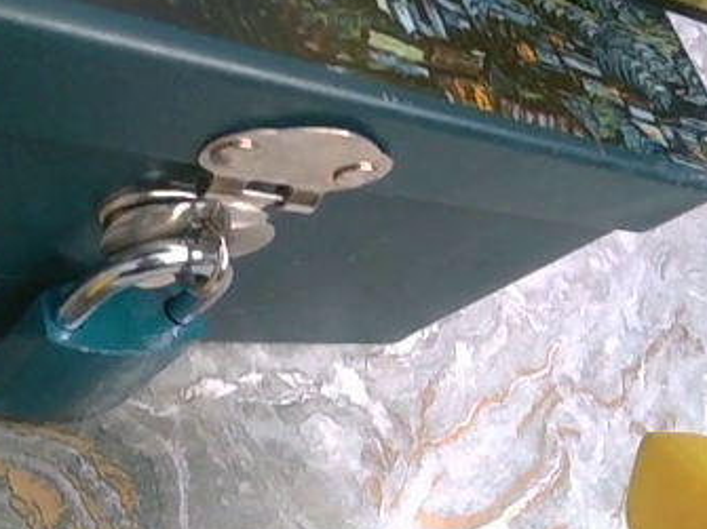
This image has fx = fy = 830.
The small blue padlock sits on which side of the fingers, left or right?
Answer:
left
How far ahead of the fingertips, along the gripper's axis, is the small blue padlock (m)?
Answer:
0.016 m
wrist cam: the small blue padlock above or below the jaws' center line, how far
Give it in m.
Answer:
up 0.006 m
